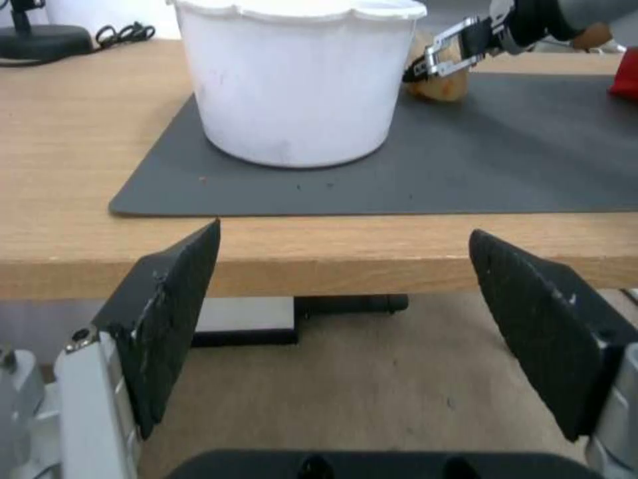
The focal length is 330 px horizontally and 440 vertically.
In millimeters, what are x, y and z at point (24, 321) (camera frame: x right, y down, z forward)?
(-935, 194, 1013)

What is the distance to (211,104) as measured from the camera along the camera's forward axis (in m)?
0.271

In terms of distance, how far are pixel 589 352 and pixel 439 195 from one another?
0.191 m

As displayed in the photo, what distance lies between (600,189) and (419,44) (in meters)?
0.245

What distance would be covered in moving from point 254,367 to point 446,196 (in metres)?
0.959

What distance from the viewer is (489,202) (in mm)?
251

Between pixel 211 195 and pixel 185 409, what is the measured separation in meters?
0.898

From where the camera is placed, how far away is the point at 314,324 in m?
1.234

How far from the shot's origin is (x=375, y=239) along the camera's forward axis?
0.707 feet

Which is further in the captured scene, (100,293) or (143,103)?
(143,103)

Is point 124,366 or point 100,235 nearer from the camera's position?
point 124,366

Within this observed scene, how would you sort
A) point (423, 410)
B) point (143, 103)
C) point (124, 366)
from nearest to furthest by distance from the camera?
1. point (124, 366)
2. point (143, 103)
3. point (423, 410)

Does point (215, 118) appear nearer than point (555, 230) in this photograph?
No

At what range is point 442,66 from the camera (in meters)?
0.390

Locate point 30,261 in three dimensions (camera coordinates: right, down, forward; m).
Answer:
(-0.177, 0.010, 0.196)

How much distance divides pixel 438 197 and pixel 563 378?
18.2 cm

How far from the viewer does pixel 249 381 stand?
1.053 meters

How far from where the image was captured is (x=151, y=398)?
82mm

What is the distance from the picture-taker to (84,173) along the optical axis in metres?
0.269

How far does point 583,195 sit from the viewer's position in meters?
0.265

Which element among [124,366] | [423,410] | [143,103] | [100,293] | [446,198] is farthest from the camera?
[423,410]

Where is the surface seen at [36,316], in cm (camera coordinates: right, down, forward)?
(-89.2, 18.0, 100.7)

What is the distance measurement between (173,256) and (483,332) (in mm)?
1347
